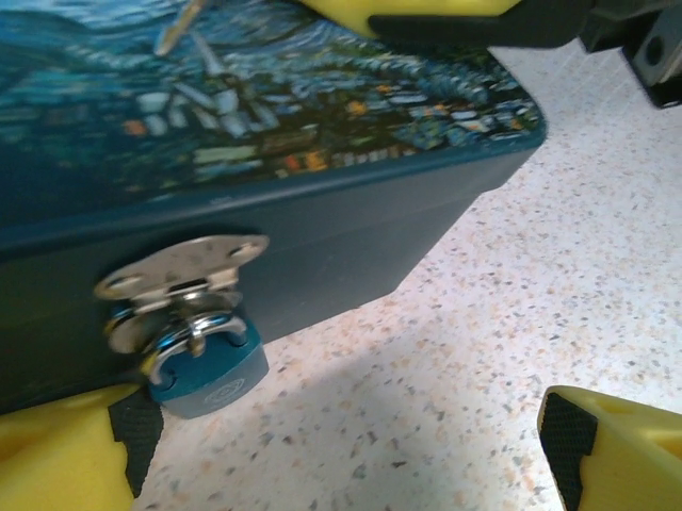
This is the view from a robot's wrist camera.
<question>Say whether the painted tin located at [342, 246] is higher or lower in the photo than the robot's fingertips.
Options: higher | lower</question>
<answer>higher</answer>
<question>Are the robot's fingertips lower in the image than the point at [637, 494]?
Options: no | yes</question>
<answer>no</answer>
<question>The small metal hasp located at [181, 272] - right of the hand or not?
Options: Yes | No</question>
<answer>No</answer>
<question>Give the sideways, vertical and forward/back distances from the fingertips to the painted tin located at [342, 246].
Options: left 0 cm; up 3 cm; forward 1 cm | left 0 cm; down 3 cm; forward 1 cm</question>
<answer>left 0 cm; up 3 cm; forward 1 cm</answer>
